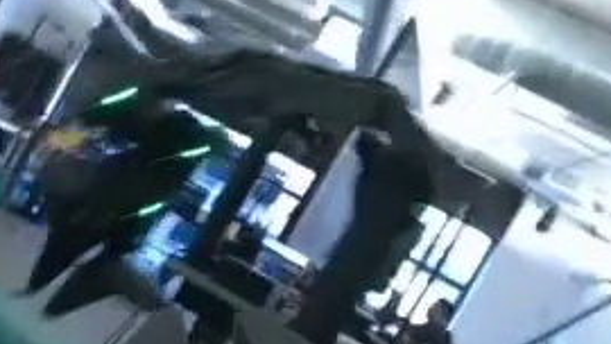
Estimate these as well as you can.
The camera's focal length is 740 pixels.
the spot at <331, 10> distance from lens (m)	4.69
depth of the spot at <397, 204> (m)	0.75
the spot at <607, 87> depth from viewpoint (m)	4.27
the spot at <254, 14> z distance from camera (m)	4.84
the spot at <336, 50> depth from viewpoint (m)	4.86
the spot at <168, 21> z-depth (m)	4.81
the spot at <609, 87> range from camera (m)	4.26
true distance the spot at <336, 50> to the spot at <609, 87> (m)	1.53
